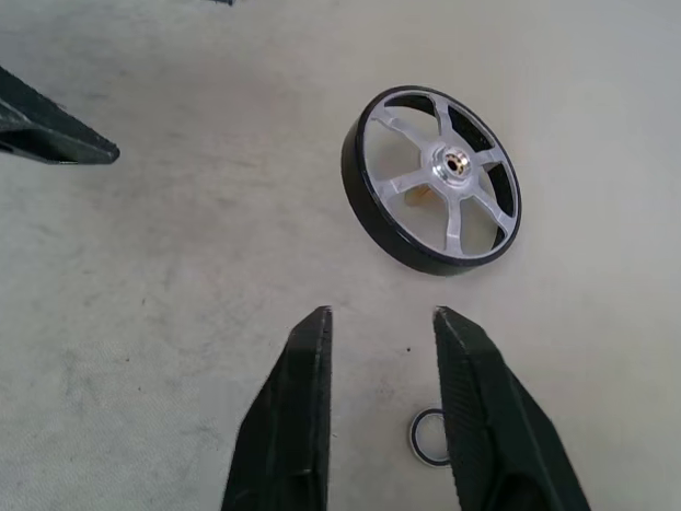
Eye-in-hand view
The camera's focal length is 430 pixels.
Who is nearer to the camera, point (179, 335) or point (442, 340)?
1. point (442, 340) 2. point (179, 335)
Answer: 1. point (442, 340)
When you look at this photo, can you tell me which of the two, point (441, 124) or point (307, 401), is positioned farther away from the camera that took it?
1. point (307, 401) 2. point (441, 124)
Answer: 2. point (441, 124)
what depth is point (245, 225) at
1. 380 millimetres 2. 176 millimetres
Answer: 2. 176 millimetres
